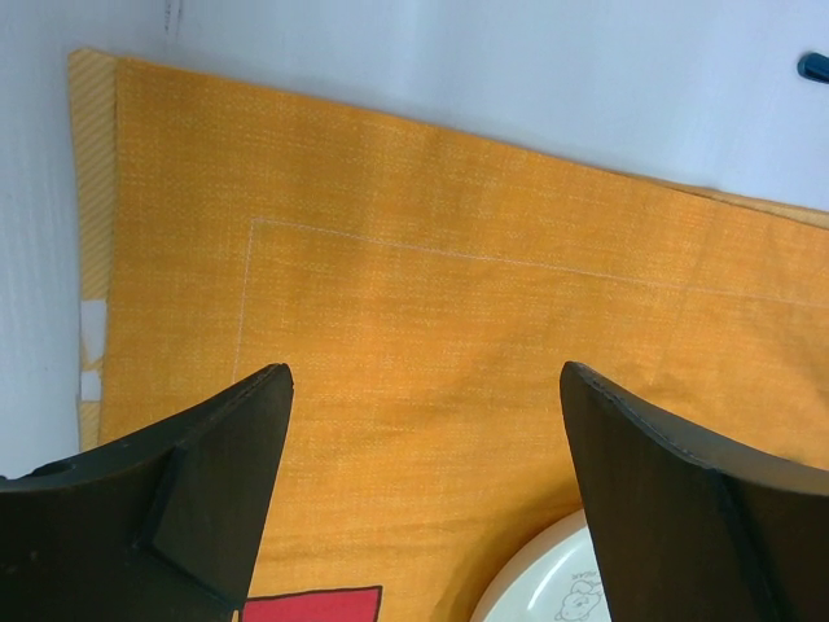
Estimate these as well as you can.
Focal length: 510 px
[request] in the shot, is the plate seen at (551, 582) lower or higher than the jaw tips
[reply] Lower
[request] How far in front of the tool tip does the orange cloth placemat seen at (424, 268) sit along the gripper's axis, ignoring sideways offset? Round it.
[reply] 7 centimeters
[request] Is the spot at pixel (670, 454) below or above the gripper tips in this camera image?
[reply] Below
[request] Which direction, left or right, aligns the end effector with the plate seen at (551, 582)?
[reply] Right
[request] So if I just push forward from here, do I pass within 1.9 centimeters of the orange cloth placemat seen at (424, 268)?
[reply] No
